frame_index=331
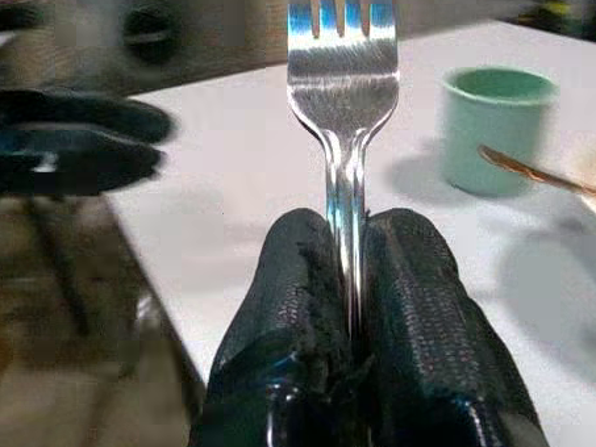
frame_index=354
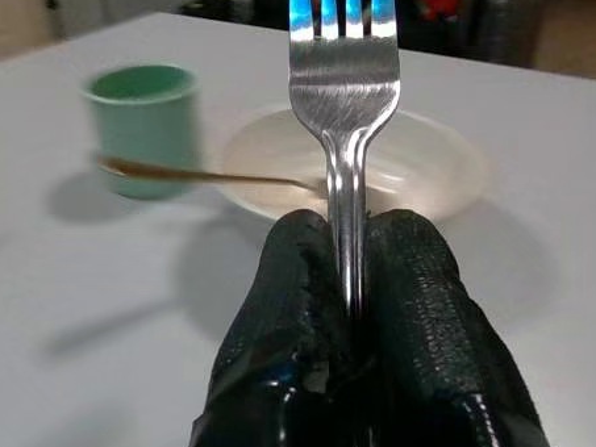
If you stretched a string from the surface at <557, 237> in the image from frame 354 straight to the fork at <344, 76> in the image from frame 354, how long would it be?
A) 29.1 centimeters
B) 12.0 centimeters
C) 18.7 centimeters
A
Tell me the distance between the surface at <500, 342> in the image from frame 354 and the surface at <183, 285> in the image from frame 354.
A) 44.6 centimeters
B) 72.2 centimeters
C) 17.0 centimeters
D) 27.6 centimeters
D
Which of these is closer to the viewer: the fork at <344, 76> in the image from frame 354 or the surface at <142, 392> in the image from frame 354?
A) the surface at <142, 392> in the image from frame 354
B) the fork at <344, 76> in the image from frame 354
B
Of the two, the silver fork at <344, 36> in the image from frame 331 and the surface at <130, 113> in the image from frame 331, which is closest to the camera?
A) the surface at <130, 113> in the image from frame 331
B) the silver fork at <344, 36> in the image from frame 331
B
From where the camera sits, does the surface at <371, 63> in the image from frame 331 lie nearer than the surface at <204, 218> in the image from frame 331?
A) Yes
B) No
A
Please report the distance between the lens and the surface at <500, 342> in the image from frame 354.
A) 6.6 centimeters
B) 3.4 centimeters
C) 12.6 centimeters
A
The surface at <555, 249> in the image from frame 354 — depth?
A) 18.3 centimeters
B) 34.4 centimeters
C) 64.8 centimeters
B
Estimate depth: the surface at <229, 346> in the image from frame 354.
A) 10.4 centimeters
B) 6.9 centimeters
B
